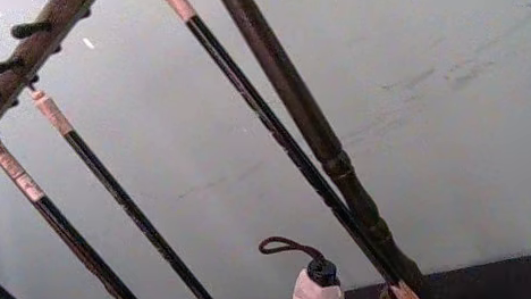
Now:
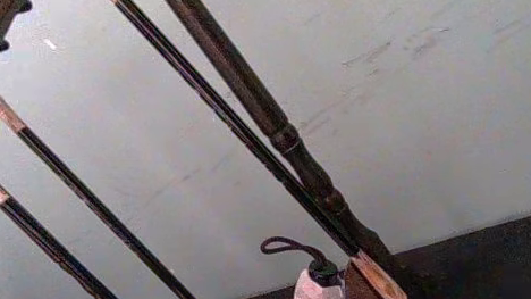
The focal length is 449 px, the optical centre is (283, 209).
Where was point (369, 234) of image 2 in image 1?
[409, 264]
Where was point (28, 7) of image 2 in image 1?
[88, 14]
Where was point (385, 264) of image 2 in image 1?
[423, 295]
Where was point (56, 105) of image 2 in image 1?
[88, 103]
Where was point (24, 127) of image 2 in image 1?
[71, 130]
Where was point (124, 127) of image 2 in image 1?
[154, 131]
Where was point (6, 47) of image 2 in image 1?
[59, 50]
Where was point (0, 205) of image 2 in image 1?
[34, 202]
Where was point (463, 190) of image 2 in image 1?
[490, 220]
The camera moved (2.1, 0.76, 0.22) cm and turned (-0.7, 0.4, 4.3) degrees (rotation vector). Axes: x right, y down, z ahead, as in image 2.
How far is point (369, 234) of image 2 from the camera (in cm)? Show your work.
In image 1: (409, 264)
Lens distortion: small
Corrected for the turn = (409, 264) rotated by (0.7, -0.4, -4.3) degrees = (409, 249)
Parallax in x = 409 - 369 = 40 px
Pixels from centre = 409 - 283 = 126 px
Depth = (focal length * move right - pixels from centre * move ahead) / parallax = (449 * 2.1 - 126 * 0.22) / 40 = (942.9 - 27.72) / 40 = 915.18 / 40 = 22.9 cm
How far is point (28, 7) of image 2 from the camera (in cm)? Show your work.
In image 1: (88, 14)
Lens distortion: small
Corrected for the turn = (88, 14) rotated by (0.7, -0.4, -4.3) degrees = (69, 22)
Parallax in x = 69 - 28 = 41 px
Pixels from centre = 69 - 283 = -214 px
Depth = (focal length * move right - pixels from centre * move ahead) / parallax = (449 * 2.1 - (-214) * 0.22) / 41 = (942.9 - (-47.08)) / 41 = 989.98 / 41 = 24.1 cm
